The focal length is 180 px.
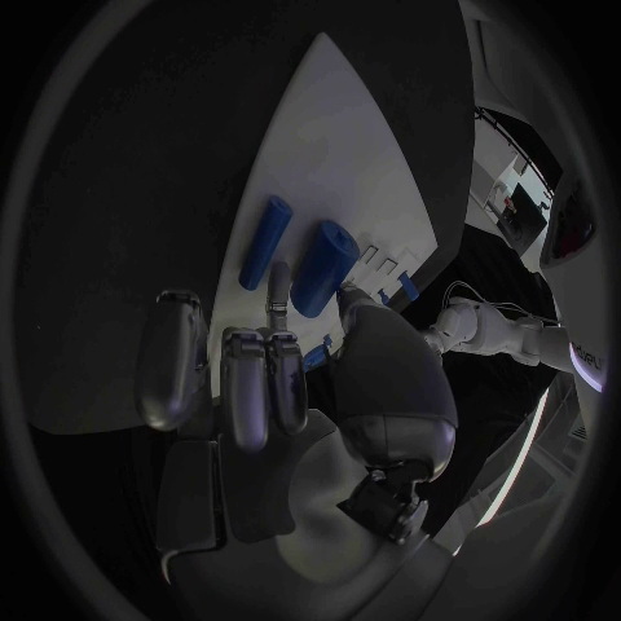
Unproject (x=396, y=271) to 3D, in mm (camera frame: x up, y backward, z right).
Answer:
(50, -255, 144)

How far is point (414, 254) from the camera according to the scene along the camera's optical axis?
0.855 ft

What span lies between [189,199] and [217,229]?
2.3 cm

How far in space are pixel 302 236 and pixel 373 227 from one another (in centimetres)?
7.7

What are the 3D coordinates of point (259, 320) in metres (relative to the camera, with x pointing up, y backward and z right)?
(-0.008, -0.172, -0.047)

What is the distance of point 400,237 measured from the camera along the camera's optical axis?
19.4 centimetres

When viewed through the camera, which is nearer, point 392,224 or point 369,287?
point 392,224

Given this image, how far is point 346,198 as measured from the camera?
11.4 centimetres

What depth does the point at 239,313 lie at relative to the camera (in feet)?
0.49

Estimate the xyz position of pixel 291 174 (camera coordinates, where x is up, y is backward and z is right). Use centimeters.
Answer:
(5.9, -8.4, -0.8)

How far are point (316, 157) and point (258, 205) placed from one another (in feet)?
0.13

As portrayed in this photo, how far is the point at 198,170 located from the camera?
62 millimetres

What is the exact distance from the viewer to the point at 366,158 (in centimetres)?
9.5

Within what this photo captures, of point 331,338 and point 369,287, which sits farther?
point 331,338

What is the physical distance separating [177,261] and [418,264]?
0.39 meters

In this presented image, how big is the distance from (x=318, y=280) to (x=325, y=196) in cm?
4.6

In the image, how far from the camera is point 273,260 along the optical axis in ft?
0.41

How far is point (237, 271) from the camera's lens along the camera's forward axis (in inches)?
4.49

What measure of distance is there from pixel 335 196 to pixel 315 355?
0.953ft

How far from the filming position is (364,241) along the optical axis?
0.16 m

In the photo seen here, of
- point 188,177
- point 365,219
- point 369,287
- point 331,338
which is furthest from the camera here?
point 331,338

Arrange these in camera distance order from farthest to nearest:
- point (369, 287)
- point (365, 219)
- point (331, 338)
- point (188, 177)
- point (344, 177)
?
1. point (331, 338)
2. point (369, 287)
3. point (365, 219)
4. point (344, 177)
5. point (188, 177)

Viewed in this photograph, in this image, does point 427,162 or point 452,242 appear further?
point 452,242
